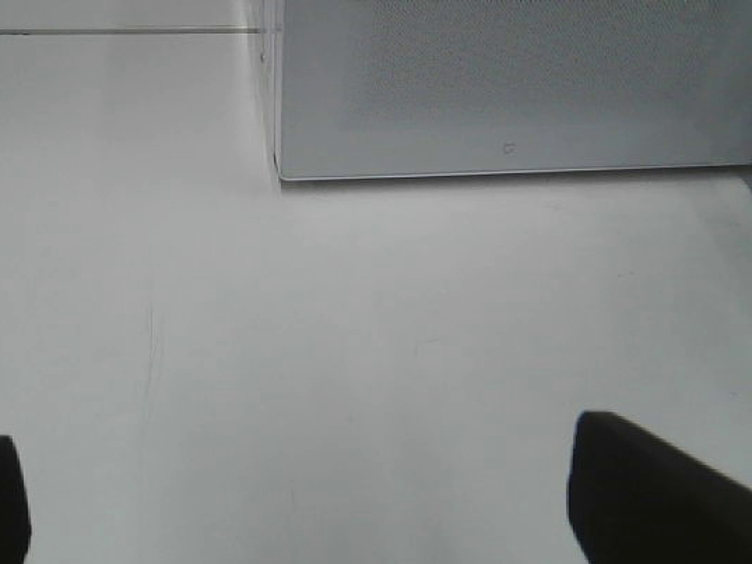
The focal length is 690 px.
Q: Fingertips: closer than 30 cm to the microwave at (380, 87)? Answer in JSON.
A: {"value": false}
